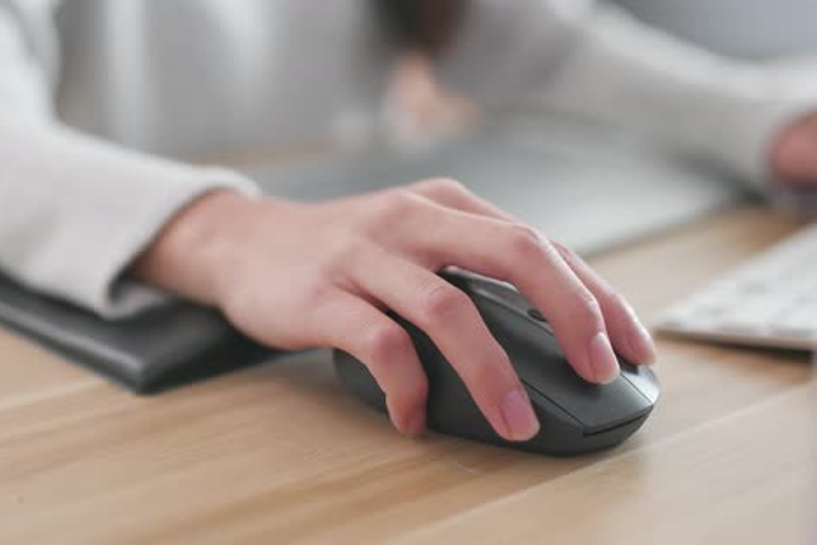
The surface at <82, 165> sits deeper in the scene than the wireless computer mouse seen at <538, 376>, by 14 cm.
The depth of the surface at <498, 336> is 50 cm.
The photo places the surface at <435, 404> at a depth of 51 cm.
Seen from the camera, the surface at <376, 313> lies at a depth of 52 cm.
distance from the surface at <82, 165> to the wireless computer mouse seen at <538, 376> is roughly 22 cm
